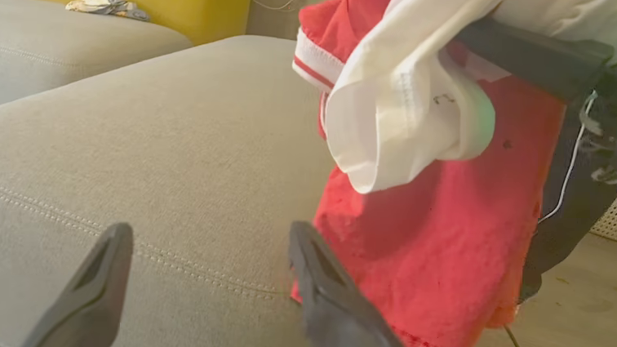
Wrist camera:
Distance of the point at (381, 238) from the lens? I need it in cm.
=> 29.9 centimetres
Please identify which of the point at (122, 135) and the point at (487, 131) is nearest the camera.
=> the point at (487, 131)
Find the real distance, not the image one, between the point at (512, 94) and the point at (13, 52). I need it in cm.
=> 91.1 centimetres
